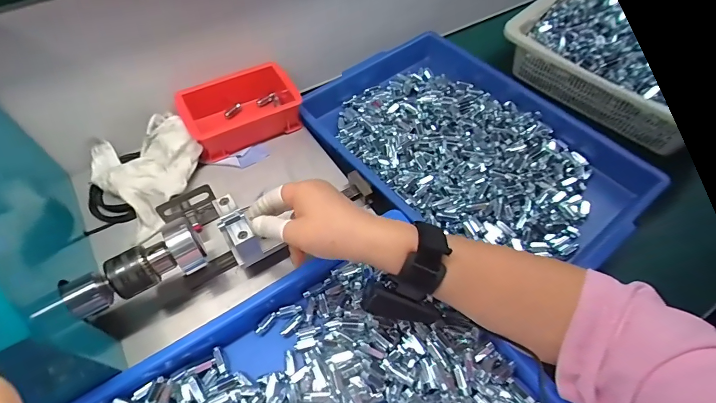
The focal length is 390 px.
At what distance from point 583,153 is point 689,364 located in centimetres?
34.1

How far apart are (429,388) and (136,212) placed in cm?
38.3

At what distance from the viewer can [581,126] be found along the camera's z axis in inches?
20.53

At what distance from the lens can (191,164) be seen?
490mm

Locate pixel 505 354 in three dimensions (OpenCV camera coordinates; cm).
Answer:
(14.2, 14.8, 37.3)

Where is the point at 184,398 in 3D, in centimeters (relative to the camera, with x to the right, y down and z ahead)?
(-16.7, 18.9, 37.0)

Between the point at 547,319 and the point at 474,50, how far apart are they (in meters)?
0.612

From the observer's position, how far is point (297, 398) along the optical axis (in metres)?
0.361

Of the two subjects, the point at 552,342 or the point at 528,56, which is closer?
the point at 552,342

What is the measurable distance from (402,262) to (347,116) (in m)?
0.326

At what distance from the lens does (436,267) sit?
12.64 inches

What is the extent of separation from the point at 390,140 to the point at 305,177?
0.131m

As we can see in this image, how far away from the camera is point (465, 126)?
57.1 cm

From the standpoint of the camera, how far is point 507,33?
0.632 metres

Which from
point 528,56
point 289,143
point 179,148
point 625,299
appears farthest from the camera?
point 528,56

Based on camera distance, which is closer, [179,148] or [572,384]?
[572,384]

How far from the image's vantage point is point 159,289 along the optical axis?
43.1cm

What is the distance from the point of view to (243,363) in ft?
1.315

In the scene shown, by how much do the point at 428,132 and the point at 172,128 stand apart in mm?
343

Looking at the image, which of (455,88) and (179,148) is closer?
(179,148)

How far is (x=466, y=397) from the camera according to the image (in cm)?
35.8

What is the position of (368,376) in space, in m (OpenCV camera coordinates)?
(0.010, 0.171, 0.377)

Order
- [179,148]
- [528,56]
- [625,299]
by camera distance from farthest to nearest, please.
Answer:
[528,56], [179,148], [625,299]
